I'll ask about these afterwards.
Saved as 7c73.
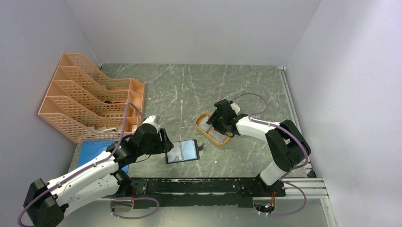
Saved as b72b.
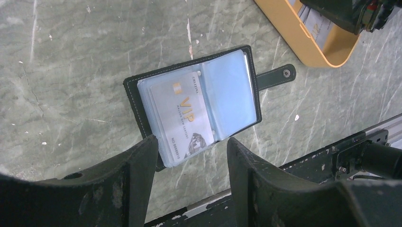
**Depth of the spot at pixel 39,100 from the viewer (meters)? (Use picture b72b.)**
That's 0.17 m.

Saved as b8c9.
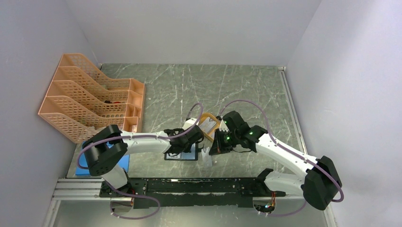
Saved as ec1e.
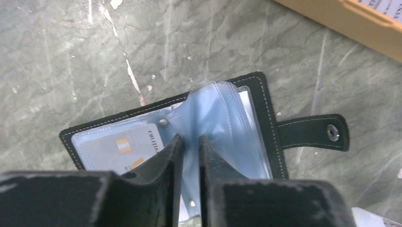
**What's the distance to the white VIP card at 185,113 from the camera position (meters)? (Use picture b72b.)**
Roughly 0.22 m from the viewpoint.

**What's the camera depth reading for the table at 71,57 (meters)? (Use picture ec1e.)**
It's 0.15 m away.

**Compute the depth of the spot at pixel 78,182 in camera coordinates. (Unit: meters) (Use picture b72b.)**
0.06 m or so.

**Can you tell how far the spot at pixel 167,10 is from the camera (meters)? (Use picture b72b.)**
Its depth is about 0.20 m.

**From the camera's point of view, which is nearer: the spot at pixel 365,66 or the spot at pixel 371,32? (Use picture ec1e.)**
It looks like the spot at pixel 371,32 is nearer.

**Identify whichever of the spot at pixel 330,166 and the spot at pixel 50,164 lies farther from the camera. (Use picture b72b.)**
The farther one is the spot at pixel 330,166.

